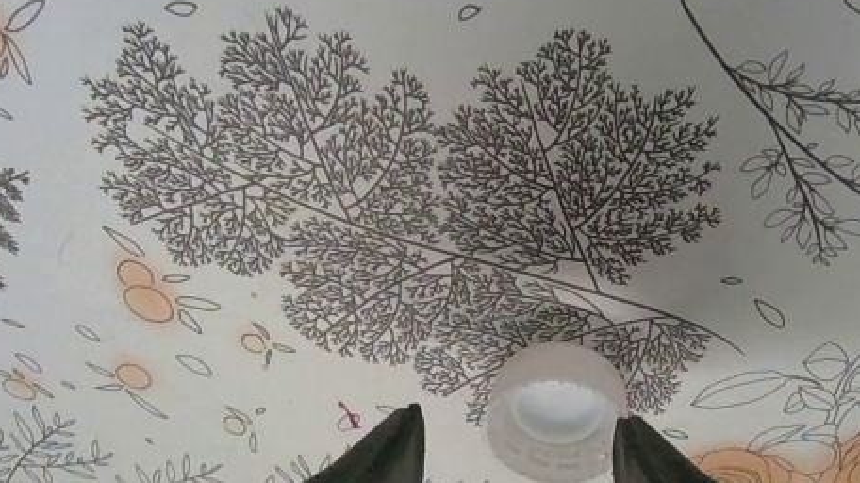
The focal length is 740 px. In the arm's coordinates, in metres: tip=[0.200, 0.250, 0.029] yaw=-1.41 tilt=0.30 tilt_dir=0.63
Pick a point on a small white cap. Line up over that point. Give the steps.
Small white cap: pixel (557, 400)
Going straight down, the gripper lands at: (527, 382)
Gap right in the image ≈ 0.006 m
Gap up in the image ≈ -0.004 m
Image right, in the arm's axes = (cos(yaw), sin(yaw)) = (cos(-1.41), sin(-1.41)) = (0.160, -0.987)
Image up, in the arm's axes = (-sin(yaw), cos(yaw)) = (0.987, 0.160)
Move = gap right × image right + gap up × image up = 0.006 × (0.160, -0.987) + (-0.004) × (0.987, 0.160) = (-0.003, -0.007) m
Target = tip + move = (0.200, 0.250) + (-0.003, -0.007) = (0.197, 0.243) m
Length of the move = √((-0.003)² + (-0.007)²) = 0.008 m
Lined up before the move (within 0.02 m)? 0.008 < 0.02, so yes
